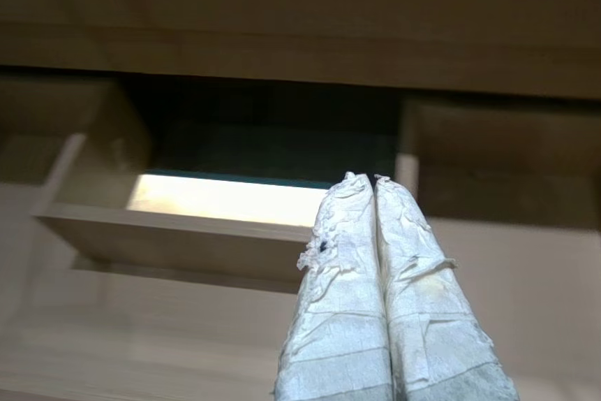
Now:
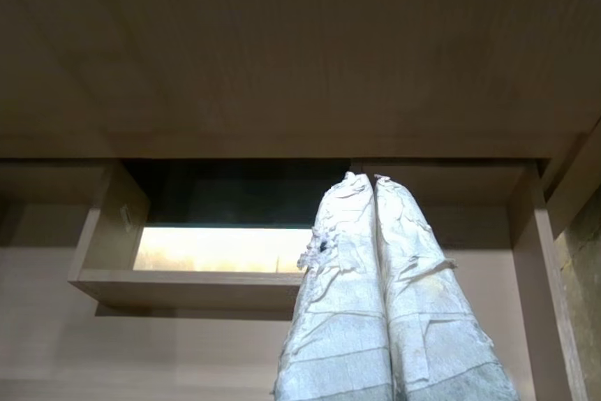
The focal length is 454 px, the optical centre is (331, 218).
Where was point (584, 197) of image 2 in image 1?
out of view
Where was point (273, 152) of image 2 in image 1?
[307, 68]
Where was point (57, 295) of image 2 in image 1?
[28, 239]
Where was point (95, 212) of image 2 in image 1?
[79, 137]
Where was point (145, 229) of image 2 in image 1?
[145, 176]
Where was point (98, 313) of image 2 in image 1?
[74, 266]
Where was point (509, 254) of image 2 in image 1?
[598, 235]
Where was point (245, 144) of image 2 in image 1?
[271, 54]
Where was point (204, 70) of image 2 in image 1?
out of view
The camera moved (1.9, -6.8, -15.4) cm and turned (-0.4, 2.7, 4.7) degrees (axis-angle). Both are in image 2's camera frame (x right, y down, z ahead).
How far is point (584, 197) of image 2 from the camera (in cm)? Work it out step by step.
In image 1: out of view, so can't triangulate
Estimated depth ≈ 69.1 cm
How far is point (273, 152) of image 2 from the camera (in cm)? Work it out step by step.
In image 1: (307, 68)
Lens distortion: small
Without the rotation = (307, 68) rotated by (0.4, -2.7, -4.7) degrees = (273, 67)
Shift in y = 67 − 152 = -85 px
Pixels from centre = 67 − 218 = -151 px
Depth = (focal length × move down − pixels from centre × move ahead) ÷ shift = (454 × (-6.8) − (-151) × (-15.4)) ÷ (-85) = (-3087.2 − 2325.4) ÷ (-85) = -5412.6 ÷ (-85) = 63.7 cm
